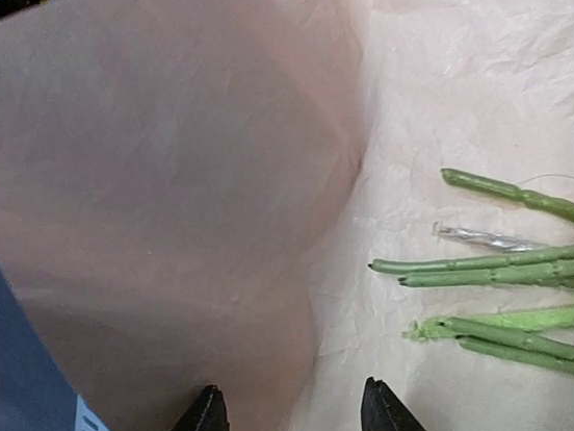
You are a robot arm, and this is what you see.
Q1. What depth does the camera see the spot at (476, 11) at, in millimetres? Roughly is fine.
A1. 125 millimeters

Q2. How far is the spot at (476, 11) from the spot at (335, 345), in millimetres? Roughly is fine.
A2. 156 millimeters

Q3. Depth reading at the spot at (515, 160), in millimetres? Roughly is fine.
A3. 117 millimeters

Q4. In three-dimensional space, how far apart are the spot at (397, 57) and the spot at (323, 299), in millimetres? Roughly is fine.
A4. 111 millimeters

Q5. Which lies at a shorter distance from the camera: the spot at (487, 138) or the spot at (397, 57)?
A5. The spot at (487, 138)

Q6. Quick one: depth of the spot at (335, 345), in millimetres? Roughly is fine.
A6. 129 millimeters

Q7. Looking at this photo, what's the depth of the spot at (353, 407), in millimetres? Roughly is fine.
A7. 120 millimeters

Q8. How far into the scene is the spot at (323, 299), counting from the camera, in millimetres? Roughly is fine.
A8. 136 millimeters

